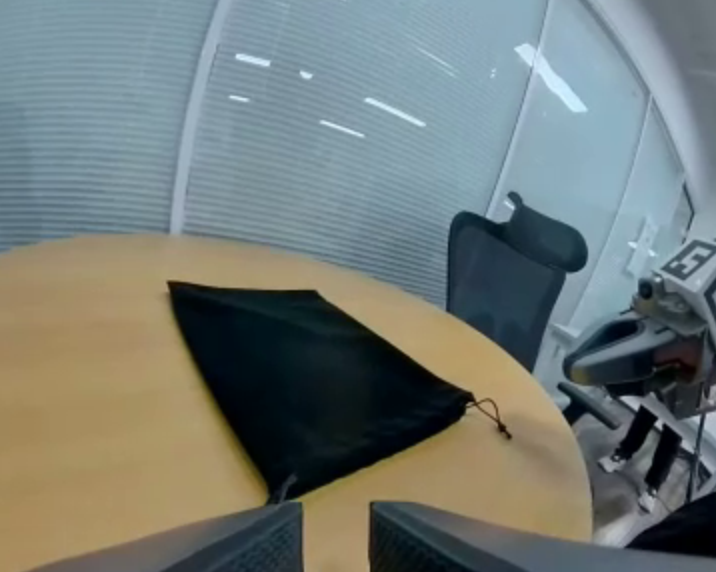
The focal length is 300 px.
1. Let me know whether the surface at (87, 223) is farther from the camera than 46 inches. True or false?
false
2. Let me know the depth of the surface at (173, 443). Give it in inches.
5.9
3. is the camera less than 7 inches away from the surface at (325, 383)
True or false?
false
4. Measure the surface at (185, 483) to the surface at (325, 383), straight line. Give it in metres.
0.150
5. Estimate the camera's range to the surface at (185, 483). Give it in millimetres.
127
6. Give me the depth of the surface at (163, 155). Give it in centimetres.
71.9
